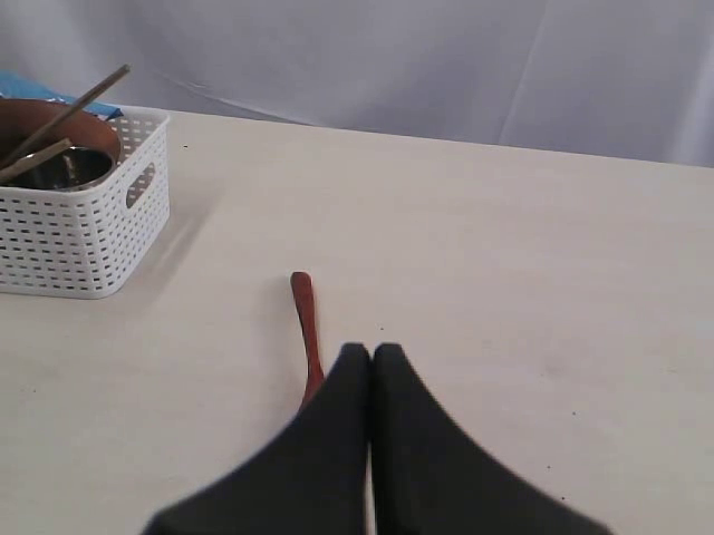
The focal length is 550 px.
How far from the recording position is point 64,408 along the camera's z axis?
0.322m

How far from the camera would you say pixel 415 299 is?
0.421m

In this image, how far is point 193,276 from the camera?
426 millimetres

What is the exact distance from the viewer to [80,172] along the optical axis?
408mm

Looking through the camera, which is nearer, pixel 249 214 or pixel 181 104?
pixel 249 214

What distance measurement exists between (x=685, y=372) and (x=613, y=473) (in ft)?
0.368

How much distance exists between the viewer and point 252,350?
36.7 cm

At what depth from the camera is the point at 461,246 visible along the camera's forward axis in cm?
48.4

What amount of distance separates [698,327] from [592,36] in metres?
0.568

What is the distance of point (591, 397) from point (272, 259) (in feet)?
0.836

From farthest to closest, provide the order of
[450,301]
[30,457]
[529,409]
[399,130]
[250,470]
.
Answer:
[399,130], [450,301], [529,409], [30,457], [250,470]

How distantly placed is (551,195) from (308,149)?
0.268 m

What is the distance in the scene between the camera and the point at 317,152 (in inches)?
24.45

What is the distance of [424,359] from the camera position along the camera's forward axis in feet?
1.218

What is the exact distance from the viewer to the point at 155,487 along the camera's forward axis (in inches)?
11.25

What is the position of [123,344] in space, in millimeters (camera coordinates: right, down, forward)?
(-153, 65, 365)

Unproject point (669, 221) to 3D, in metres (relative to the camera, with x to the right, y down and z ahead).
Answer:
(0.307, -0.024, 0.543)

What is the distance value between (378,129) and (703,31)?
0.506 meters

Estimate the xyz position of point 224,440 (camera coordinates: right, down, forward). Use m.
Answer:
(-0.074, 0.109, 0.310)

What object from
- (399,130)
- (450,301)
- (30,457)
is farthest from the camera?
(399,130)

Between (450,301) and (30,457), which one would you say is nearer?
(30,457)

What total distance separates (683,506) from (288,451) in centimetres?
31.1

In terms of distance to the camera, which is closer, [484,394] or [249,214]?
[484,394]
